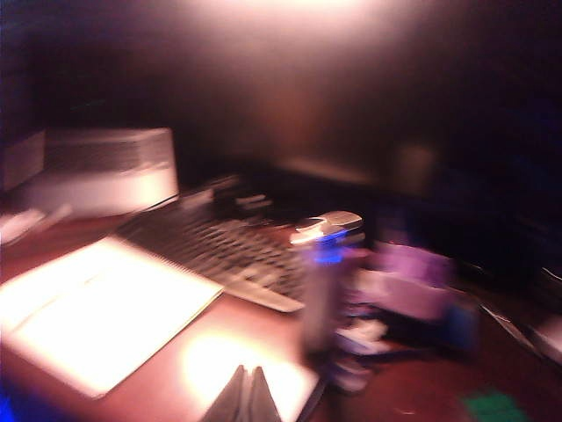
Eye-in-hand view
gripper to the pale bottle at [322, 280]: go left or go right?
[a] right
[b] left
a
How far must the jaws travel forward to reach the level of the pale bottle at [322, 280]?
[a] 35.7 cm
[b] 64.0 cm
a
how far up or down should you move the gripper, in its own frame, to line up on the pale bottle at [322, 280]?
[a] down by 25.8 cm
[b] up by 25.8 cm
a
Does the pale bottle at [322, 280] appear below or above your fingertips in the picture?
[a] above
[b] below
a
